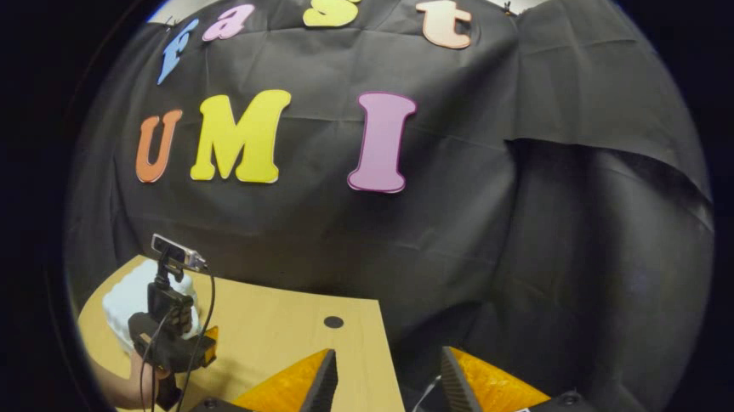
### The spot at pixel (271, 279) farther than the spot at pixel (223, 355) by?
About 33.5 centimeters

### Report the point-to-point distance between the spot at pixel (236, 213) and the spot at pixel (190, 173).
About 22.2 centimeters

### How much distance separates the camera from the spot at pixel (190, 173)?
About 74.5 centimeters

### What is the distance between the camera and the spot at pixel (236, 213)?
About 77.8 centimeters

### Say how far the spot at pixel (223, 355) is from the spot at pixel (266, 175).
About 55.2 centimeters

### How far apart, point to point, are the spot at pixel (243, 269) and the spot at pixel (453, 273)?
About 67.3 centimeters

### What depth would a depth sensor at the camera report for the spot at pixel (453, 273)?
About 83.5 centimeters

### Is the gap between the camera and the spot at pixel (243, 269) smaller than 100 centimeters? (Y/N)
Y

